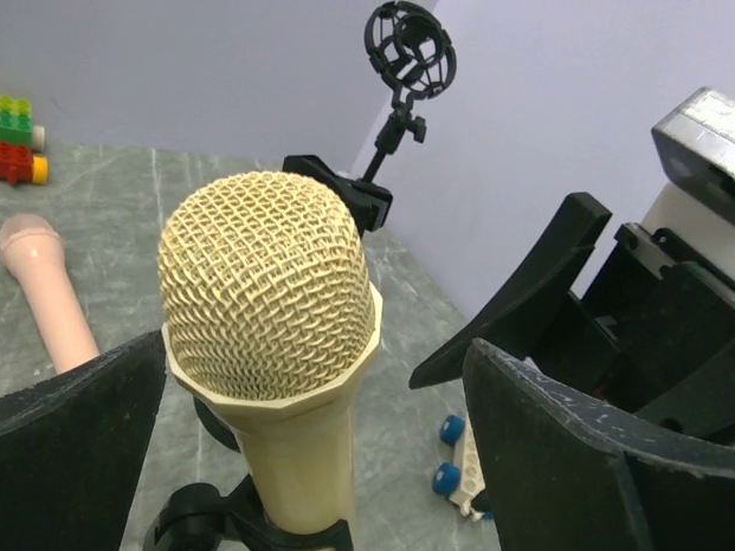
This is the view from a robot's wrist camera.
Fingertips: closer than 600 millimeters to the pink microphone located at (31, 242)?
Yes.
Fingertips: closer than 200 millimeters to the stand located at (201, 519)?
Yes.
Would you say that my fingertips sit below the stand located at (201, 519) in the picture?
No.
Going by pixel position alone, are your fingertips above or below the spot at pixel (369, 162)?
Below.
